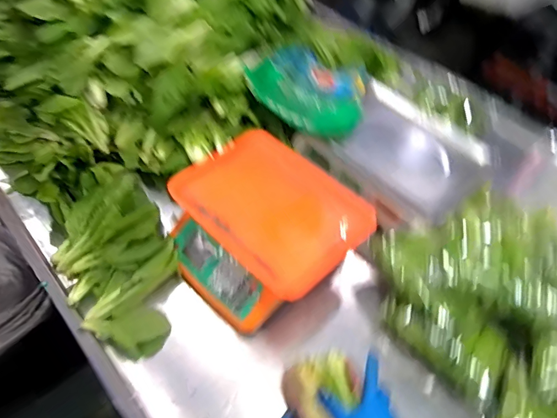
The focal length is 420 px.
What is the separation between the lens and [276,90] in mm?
938

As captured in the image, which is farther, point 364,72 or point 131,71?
point 364,72

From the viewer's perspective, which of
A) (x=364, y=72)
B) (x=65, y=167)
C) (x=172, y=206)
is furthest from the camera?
(x=364, y=72)

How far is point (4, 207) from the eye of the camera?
796mm

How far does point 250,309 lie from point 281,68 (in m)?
0.571

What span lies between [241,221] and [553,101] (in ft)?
5.589

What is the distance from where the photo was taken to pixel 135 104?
2.789 ft

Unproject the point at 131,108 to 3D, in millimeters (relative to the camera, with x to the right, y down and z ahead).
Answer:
(-299, -202, 858)

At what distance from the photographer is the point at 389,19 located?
2.452 metres

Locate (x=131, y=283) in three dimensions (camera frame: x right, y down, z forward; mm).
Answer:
(-247, 125, 696)

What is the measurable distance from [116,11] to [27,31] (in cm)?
25.6

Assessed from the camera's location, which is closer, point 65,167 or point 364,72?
point 65,167

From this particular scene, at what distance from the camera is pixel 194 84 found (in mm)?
832

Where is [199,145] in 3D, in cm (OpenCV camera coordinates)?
(-16.3, -13.1, 87.5)

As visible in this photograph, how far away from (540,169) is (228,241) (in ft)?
2.573

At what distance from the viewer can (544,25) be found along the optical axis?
1893mm

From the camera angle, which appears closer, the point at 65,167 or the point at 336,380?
the point at 336,380

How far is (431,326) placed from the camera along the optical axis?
0.646 meters

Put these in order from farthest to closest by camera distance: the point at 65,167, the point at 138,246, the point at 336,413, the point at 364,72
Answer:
the point at 364,72 → the point at 65,167 → the point at 138,246 → the point at 336,413

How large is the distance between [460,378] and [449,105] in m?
0.669

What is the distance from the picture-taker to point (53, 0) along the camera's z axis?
0.841m

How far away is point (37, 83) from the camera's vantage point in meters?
0.833

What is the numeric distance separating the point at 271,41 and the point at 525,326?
2.477 ft
